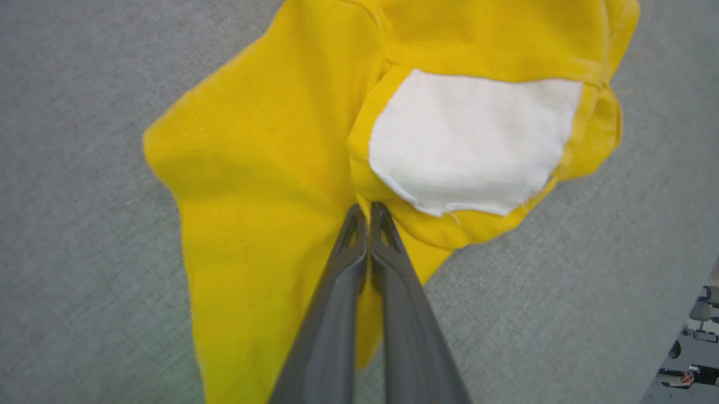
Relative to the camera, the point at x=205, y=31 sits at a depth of 10.2 cm.
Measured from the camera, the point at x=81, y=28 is 9.4 cm away.
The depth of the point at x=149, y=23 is 9.7 cm.
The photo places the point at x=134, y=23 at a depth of 9.7 cm.
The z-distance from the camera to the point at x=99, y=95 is 9.4 cm.
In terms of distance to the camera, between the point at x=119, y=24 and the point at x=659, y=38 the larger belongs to the point at x=659, y=38.
